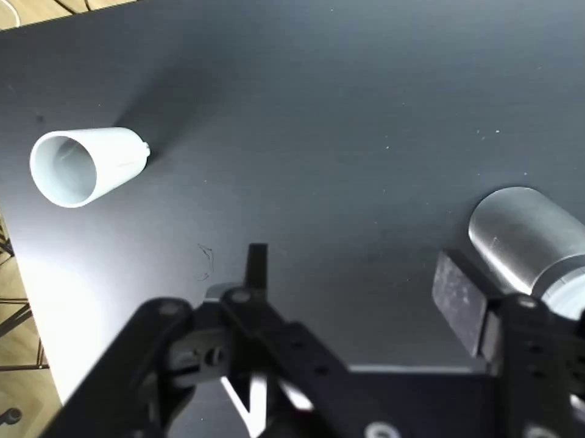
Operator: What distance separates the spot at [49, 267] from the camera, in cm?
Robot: 67.8cm
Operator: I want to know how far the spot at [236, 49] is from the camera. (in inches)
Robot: 21.2in
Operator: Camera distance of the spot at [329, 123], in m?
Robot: 0.547m
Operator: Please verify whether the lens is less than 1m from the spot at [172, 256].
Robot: Yes
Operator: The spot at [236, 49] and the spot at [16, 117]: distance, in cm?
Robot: 33.3cm
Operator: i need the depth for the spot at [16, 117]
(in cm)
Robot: 61.2cm
